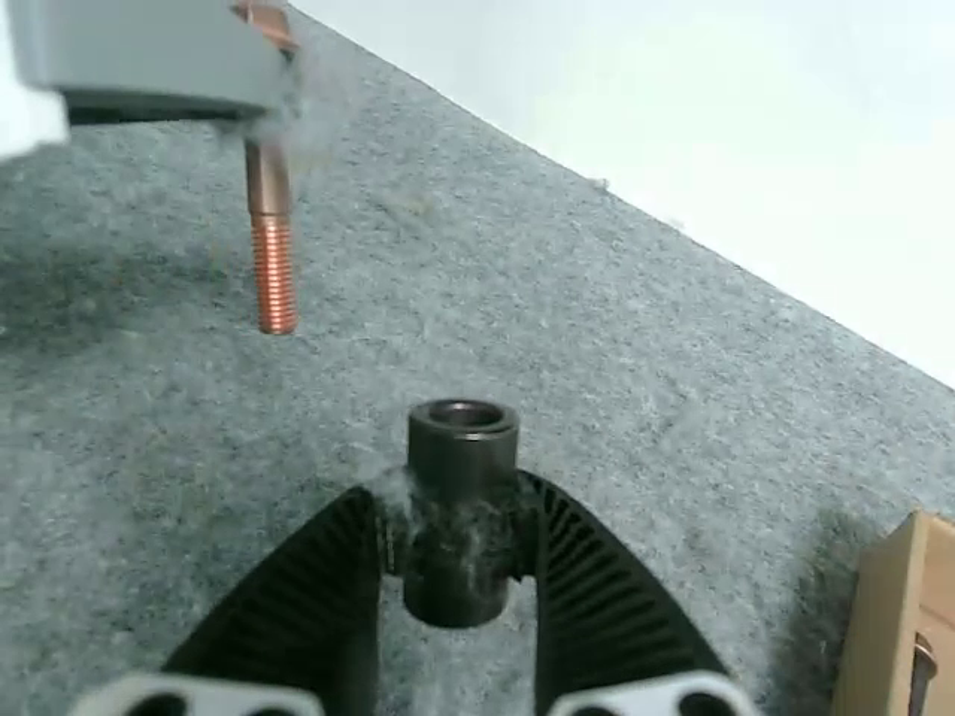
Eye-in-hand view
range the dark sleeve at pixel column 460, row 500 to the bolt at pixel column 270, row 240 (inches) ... 3.5
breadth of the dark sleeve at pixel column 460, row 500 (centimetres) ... 2.6
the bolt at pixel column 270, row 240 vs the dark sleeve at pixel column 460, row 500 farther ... bolt
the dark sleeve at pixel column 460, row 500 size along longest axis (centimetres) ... 3.8
